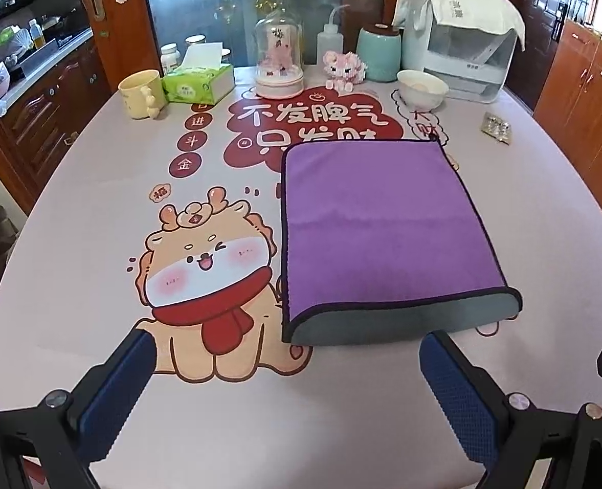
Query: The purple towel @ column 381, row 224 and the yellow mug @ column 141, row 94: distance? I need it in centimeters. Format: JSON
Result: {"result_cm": 52.1}
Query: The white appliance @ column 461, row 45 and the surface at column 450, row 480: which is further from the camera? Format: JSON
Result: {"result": "white appliance @ column 461, row 45"}
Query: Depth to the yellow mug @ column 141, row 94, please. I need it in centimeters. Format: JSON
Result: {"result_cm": 52.3}
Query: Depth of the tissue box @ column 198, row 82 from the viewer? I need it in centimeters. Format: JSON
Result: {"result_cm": 55.9}
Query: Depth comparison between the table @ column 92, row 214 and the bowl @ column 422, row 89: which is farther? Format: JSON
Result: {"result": "bowl"}
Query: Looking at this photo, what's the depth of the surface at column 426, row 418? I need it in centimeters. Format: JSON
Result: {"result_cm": 27.0}
